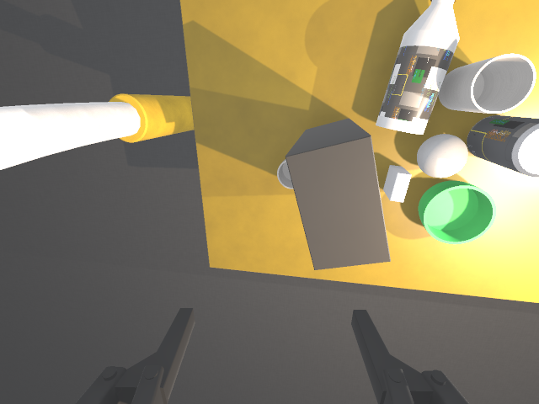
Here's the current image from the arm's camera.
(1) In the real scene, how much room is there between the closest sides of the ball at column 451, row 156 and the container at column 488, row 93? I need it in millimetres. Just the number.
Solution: 34
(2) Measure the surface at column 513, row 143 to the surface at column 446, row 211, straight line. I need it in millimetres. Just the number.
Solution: 172
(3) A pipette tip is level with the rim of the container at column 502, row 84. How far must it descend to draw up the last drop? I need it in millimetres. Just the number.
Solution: 100
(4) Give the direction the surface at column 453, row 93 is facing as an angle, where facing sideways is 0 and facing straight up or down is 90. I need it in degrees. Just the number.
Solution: 1
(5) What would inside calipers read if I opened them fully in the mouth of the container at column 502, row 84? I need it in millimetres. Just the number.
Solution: 59
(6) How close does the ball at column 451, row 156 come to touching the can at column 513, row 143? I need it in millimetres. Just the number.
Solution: 14
